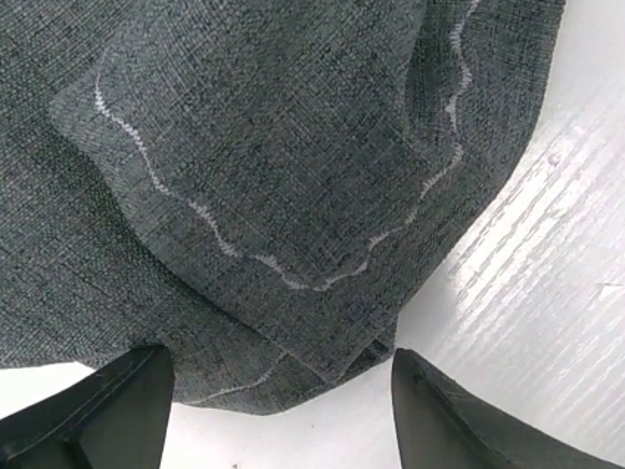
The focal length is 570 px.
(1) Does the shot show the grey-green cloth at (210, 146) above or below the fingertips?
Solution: Above
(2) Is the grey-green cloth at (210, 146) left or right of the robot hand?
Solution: Left
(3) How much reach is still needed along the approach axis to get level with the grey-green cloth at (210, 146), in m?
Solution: Roughly 0.019 metres
